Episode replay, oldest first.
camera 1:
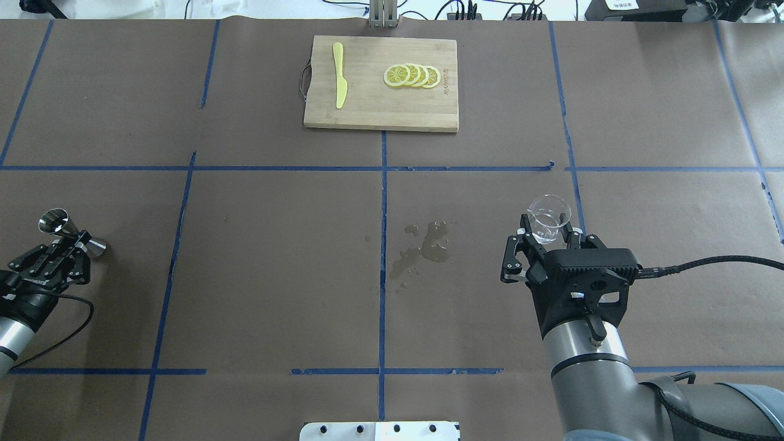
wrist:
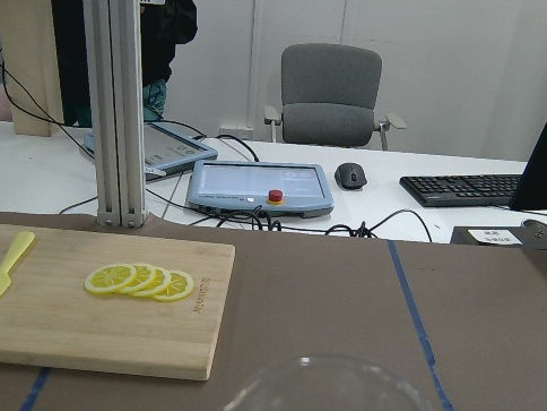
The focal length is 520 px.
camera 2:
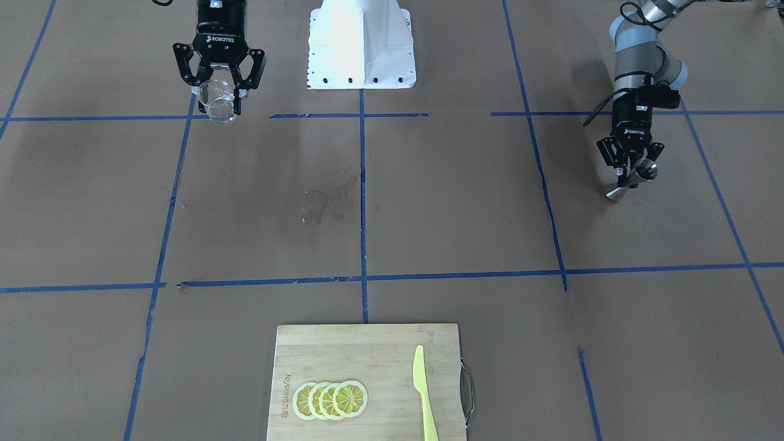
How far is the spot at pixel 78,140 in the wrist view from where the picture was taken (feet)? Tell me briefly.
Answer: Approximately 4.4 feet.
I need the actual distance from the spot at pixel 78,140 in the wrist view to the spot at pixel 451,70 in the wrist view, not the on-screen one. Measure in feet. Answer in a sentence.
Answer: It's about 6.3 feet.
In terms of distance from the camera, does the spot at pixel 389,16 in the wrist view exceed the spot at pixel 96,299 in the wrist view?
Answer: yes
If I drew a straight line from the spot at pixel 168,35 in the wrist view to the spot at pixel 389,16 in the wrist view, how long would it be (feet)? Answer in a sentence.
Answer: They're about 4.1 feet apart.
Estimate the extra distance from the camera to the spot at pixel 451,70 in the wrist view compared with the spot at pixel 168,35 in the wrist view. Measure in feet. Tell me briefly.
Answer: About 3.1 feet further away.
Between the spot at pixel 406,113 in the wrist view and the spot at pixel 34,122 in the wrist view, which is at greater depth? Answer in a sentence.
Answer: The spot at pixel 406,113 in the wrist view is more distant.
